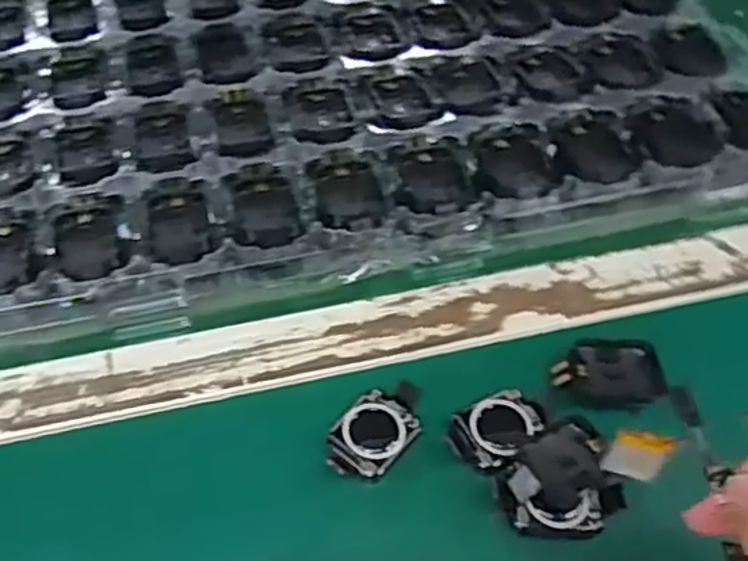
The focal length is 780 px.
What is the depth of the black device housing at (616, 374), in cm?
37.5
